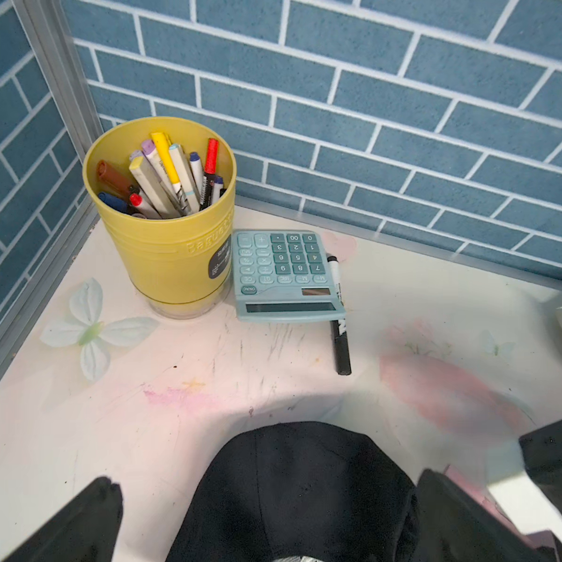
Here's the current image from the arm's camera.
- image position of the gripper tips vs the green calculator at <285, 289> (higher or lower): lower
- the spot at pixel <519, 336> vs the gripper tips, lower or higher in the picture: higher
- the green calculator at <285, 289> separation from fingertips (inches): 11
